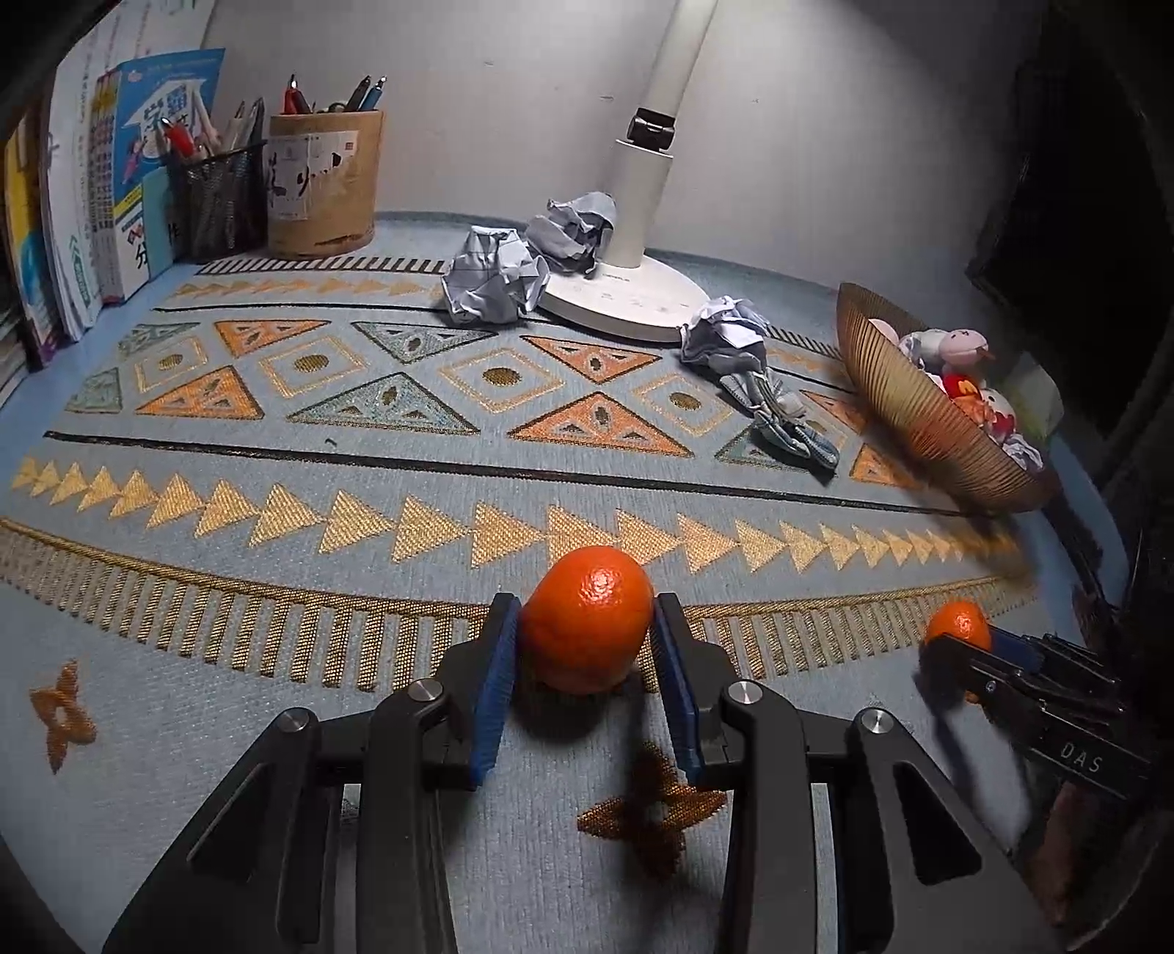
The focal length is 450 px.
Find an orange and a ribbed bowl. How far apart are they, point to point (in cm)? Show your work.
Orange: pixel (585, 621), depth: about 10.1 cm
Ribbed bowl: pixel (963, 461), depth: about 21.2 cm
Difference across the image: about 24.9 cm
Depth difference = 21.2 - 10.1 = 11.1 cm
Distance = sqrt(difference across the image^2 + depth difference^2) = sqrt(24.9^2 + 11.1^2) = 27.3 cm
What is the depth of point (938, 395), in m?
0.20
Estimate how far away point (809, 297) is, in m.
0.43
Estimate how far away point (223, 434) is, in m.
0.15
